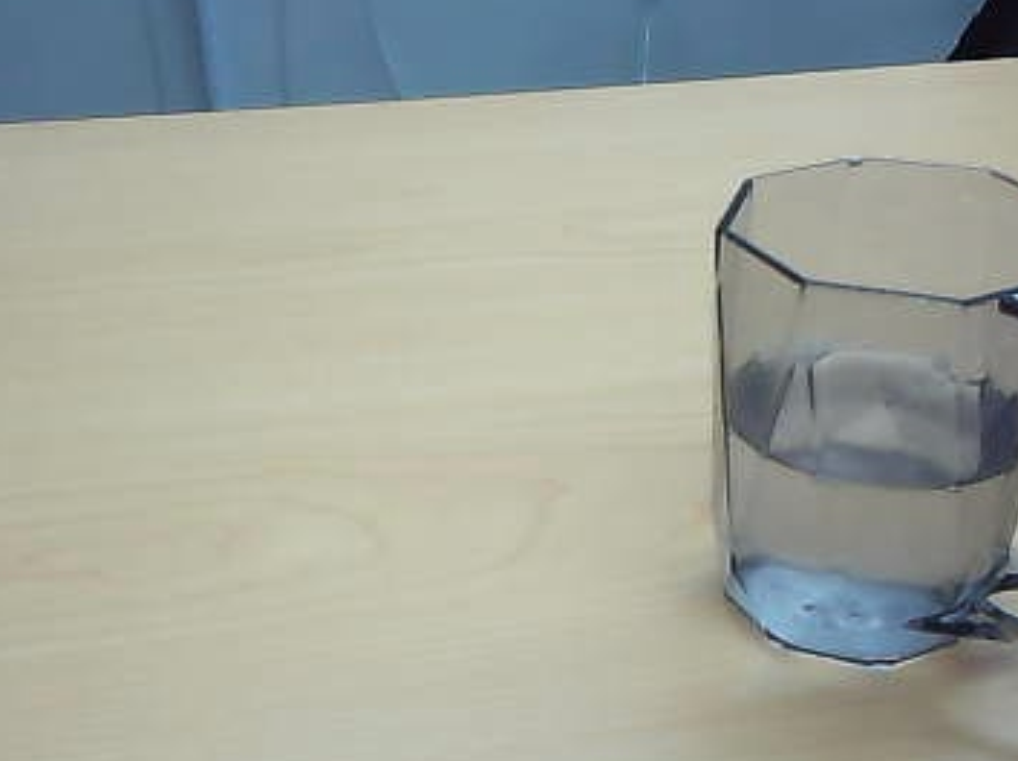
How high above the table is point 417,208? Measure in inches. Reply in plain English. Its height is 0.0 inches.
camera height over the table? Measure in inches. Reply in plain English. The camera is at 8.7 inches.
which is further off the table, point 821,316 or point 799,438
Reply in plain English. It's point 821,316.
